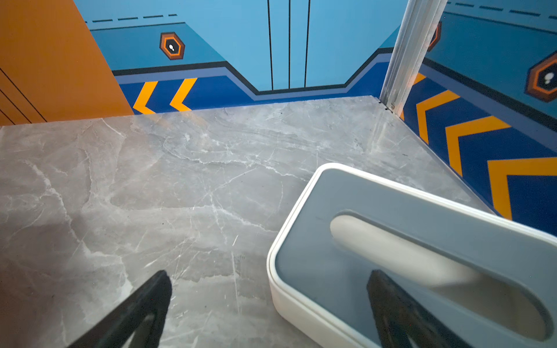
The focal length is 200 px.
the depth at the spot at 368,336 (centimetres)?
Around 10.3 cm
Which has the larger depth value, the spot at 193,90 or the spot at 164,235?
The spot at 193,90
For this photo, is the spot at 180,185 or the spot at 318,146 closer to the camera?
The spot at 180,185
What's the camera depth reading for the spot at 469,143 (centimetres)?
Around 29.7 cm
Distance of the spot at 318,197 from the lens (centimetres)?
Around 17.0 cm
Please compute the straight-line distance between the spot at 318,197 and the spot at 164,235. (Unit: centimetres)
Around 17.3 cm
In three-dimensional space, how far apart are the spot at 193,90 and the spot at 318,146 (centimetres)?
Around 30.0 cm
